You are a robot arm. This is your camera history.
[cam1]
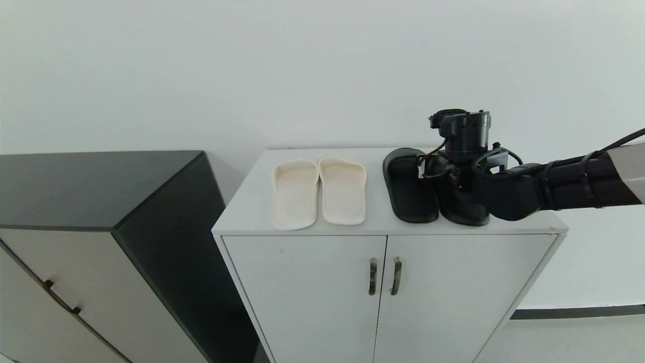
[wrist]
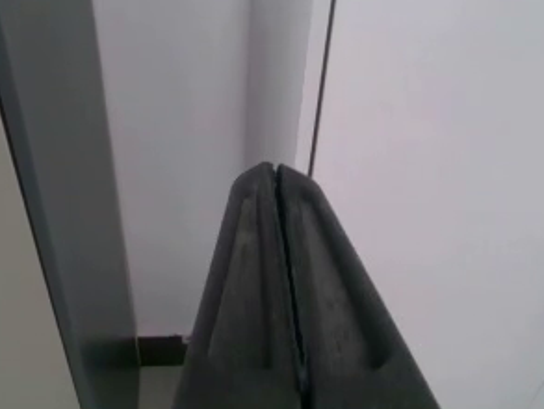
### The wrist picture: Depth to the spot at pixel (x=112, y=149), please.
Approx. 603 millimeters.

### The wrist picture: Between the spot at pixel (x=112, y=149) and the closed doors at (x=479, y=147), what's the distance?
Approx. 383 millimeters.

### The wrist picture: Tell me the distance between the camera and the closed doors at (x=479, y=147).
Approx. 335 millimeters.

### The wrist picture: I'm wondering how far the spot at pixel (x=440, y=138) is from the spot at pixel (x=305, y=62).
Approx. 87 millimeters.

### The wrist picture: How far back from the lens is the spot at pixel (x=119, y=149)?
Approx. 604 millimeters.

